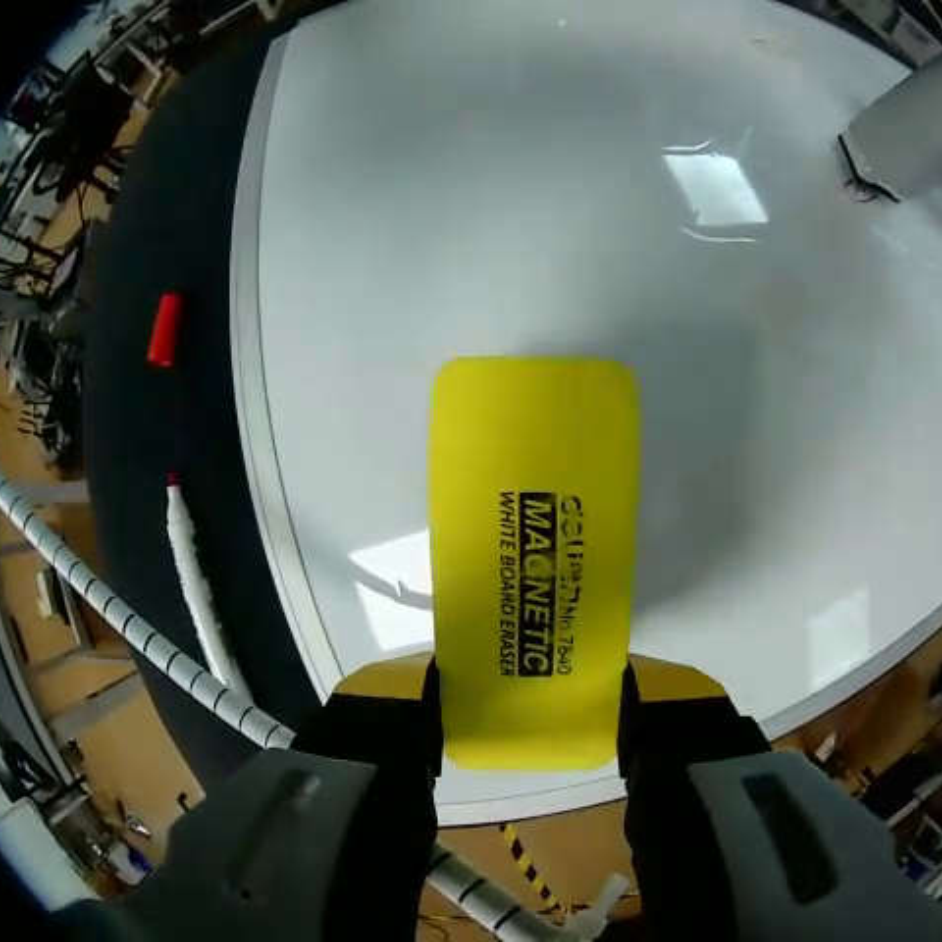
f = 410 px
The distance between the lens and the yellow eraser @ (534, 436) is 8 cm.
The span of the yellow eraser @ (534, 436) from edge to edge is 4 cm.
